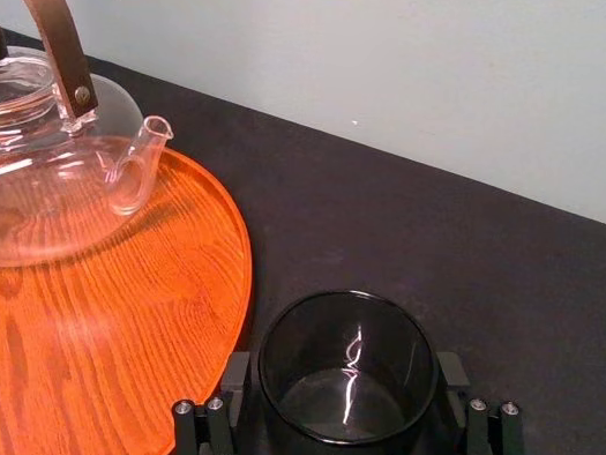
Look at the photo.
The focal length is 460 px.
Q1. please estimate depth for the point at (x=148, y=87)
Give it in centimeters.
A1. 49.9

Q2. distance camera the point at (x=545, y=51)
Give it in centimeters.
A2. 29.0

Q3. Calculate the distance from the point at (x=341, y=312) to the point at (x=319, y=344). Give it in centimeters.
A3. 2.2

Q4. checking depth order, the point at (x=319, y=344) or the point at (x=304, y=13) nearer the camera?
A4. point at (x=319, y=344)

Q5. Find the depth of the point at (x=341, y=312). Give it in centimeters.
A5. 20.5

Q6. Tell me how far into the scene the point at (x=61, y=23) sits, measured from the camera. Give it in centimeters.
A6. 22.3

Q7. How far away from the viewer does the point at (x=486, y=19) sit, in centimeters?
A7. 29.9

